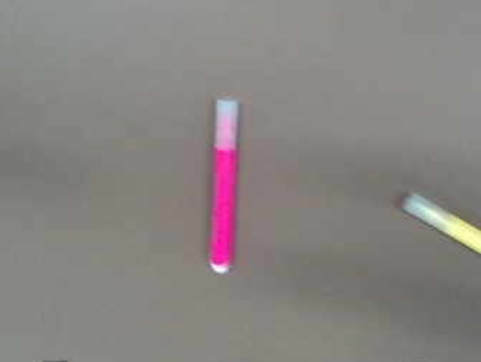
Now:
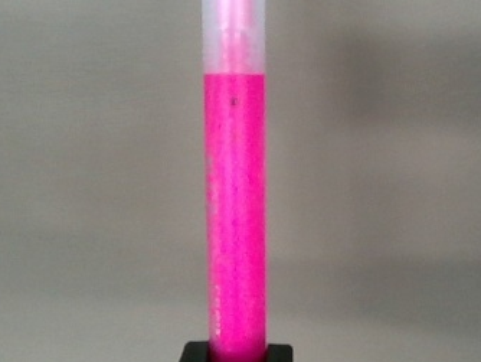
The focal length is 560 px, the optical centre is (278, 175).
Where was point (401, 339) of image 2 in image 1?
[197, 304]
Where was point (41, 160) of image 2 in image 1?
[25, 173]
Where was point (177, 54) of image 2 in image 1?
[110, 136]
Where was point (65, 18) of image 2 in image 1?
[58, 108]
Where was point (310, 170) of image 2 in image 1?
[164, 205]
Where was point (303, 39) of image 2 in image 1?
[171, 143]
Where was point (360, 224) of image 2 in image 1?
[185, 237]
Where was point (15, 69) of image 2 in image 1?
[25, 126]
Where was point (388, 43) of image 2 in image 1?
[209, 153]
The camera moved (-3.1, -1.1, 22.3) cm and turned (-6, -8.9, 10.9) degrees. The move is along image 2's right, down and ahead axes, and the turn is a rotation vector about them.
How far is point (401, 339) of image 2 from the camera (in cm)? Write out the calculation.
Same point in image 1: (197, 304)
Lens distortion: small
Without the rotation = (197, 304) rotated by (6, 8.9, -10.9) degrees = (304, 247)
Shift in x = 304 - 401 = -97 px
Pixels from centre = 304 - 278 = 26 px
Depth = (focal length * move right - pixels from centre * move ahead) / shift = (560 * (-3.1) - 26 * 22.3) / (-97) = (-1736 - 579.8) / (-97) = -2315.8 / (-97) = 23.9 cm
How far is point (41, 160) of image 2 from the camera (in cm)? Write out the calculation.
Same point in image 1: (25, 173)
Lens distortion: small
Without the rotation = (25, 173) rotated by (6, 8.9, -10.9) degrees = (121, 154)
Shift in x = 121 - 41 = 80 px
Pixels from centre = 121 - 278 = -157 px
Depth = (focal length * move right - pixels from centre * move ahead) / shift = (560 * (-3.1) - (-157) * 22.3) / 80 = (-1736 - (-3501.1)) / 80 = 1765.1 / 80 = 22.1 cm
